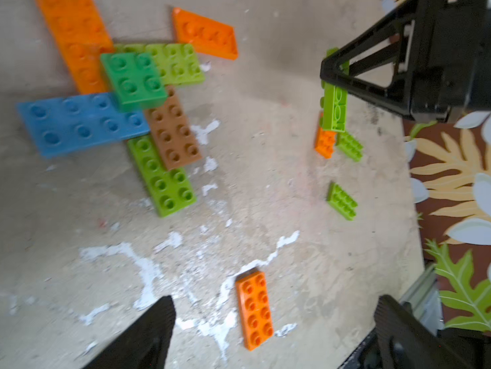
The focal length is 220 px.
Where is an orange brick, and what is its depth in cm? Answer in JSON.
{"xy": [211, 35], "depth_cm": 23.3}
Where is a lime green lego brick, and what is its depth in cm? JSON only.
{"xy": [168, 186], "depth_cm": 18.8}
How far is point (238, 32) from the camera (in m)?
0.271
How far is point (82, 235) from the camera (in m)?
0.159
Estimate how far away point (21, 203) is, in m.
0.141
